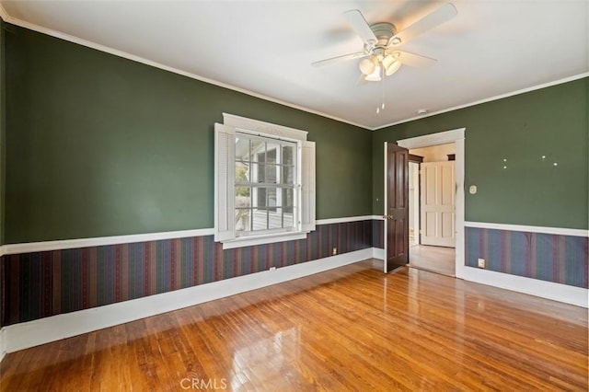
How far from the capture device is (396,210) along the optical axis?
4.30 metres

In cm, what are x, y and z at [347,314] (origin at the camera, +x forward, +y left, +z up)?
(265, -57, -127)

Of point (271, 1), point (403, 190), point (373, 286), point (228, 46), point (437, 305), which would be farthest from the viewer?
point (403, 190)

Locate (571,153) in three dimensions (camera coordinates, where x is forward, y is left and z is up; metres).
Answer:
(2.97, -3.31, 0.51)

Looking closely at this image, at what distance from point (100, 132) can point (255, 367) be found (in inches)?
98.8

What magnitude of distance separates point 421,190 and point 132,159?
6.34m

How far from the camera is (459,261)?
3.81m

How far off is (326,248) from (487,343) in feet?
7.96

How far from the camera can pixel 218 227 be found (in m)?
3.02

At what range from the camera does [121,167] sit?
2.47m

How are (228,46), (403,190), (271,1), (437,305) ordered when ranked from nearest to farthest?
1. (271,1)
2. (228,46)
3. (437,305)
4. (403,190)

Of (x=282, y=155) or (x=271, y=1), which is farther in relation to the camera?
(x=282, y=155)

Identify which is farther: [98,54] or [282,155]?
[282,155]

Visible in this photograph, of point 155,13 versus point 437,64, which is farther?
point 437,64

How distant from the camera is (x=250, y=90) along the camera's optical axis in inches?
131

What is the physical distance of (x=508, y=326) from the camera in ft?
7.89

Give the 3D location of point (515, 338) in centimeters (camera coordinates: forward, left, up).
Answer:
(220, -196, -126)

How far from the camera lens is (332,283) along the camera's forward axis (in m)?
3.57

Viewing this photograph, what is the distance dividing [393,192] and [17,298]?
4619 mm

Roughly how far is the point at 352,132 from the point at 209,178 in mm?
2943

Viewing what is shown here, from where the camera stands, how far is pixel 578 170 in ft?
9.55

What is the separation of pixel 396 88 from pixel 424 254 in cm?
372

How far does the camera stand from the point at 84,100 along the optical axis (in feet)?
7.57
